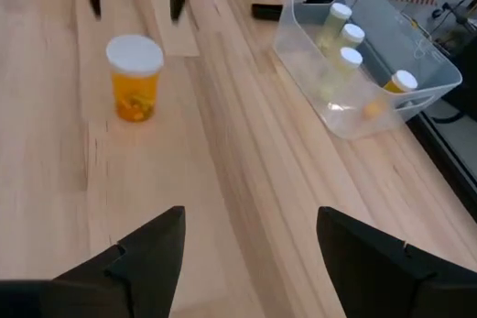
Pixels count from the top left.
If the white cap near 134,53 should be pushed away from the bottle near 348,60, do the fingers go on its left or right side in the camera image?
right

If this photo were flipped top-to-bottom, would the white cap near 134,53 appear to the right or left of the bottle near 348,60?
left

